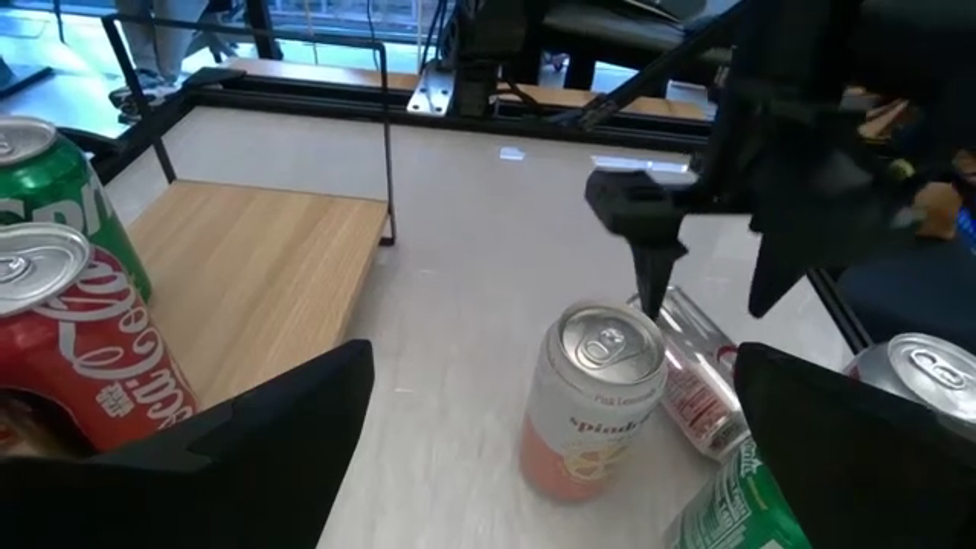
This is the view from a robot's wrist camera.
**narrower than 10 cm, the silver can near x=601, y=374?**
yes

